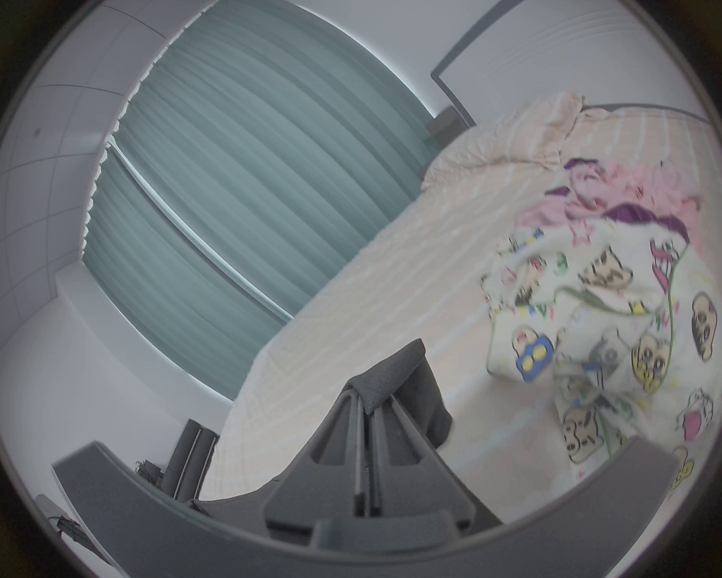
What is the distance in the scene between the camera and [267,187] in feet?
3.666

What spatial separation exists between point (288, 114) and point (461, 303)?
143.3cm

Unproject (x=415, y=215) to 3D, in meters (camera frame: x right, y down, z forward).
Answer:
(0.223, -0.299, 0.745)

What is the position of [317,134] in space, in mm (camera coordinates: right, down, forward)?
(-268, -977, 1016)

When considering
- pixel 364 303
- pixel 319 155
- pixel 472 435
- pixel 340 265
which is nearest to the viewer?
pixel 472 435

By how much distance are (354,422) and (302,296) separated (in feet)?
4.840

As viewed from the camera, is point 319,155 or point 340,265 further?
point 340,265

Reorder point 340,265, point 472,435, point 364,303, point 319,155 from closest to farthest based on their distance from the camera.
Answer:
point 472,435 < point 364,303 < point 319,155 < point 340,265

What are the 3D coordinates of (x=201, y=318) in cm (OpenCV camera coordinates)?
(-143.8, 25.7, 145.5)

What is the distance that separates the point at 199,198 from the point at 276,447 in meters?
1.570

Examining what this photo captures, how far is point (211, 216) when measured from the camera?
1137mm

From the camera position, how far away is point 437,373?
253 millimetres

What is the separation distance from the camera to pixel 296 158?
106.4cm

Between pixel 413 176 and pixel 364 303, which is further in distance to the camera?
pixel 413 176

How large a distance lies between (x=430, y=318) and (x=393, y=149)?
1.242 m

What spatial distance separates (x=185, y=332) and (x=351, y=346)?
2.003 meters

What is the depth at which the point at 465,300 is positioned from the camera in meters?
0.300

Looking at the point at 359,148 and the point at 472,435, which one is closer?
the point at 472,435

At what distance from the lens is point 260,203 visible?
1.155m

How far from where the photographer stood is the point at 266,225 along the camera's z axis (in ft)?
4.009

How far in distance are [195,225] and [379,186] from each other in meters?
1.375

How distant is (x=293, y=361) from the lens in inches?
26.84

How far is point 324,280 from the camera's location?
1.437 metres
